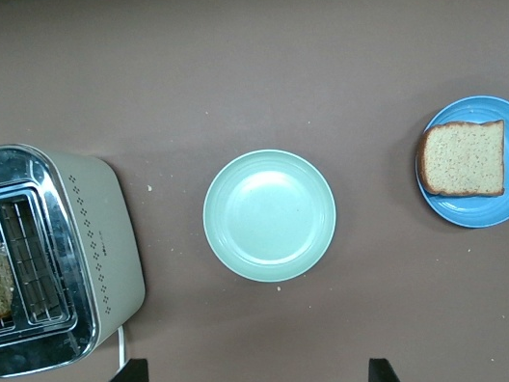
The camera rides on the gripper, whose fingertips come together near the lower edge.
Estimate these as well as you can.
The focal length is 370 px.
How far is the toaster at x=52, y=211 from me, looking through this camera?
a. 55cm
b. 109cm
c. 39cm
d. 78cm
-> c
How far to the side of the end effector does the toaster lie?
a. left 24cm
b. right 24cm
-> a
20cm forward along the gripper axis — would that still leave it short of the pale green plate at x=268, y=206?
a. Yes
b. No
-> a
vertical offset, wrist-cam image, gripper line to the pale green plate
a. up 5cm
b. down 5cm
-> a
